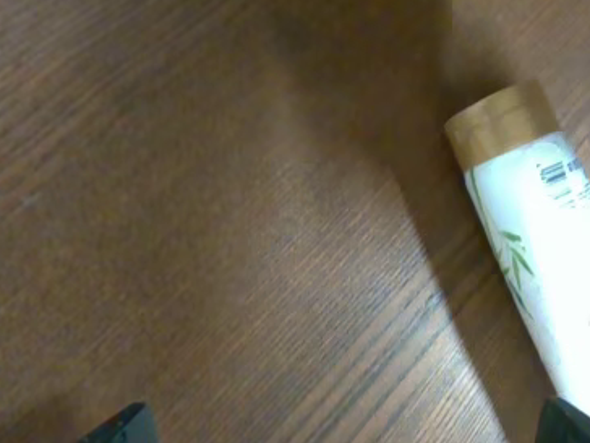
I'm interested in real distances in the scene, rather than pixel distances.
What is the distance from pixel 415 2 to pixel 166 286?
0.638ft

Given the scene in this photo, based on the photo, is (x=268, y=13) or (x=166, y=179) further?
(x=268, y=13)

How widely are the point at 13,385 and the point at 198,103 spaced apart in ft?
0.433

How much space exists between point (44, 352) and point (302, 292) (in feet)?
0.329

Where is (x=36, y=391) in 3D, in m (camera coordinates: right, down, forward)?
(-0.093, 0.062, 0.198)

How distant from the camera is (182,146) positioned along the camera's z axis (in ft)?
0.762

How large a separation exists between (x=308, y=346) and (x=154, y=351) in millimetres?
62

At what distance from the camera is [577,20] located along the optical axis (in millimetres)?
306

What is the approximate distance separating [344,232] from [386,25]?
11.4 centimetres

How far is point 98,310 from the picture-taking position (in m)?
0.209

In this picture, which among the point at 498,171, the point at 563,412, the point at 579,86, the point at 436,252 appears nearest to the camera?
the point at 563,412

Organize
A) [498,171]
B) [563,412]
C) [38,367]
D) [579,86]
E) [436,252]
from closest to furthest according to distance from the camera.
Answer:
1. [563,412]
2. [38,367]
3. [498,171]
4. [436,252]
5. [579,86]

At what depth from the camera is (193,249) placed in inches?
8.76

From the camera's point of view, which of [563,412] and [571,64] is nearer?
[563,412]

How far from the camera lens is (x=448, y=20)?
11.10 inches

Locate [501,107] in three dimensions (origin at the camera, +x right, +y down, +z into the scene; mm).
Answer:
(91, -50, 225)

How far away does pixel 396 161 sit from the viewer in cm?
25.4

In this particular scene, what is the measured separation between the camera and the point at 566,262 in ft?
0.701

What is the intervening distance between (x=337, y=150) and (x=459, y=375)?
119 mm

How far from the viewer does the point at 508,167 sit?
22.0 cm

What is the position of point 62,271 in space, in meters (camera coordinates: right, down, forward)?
(-0.088, 0.019, 0.209)

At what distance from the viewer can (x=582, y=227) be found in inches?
8.42
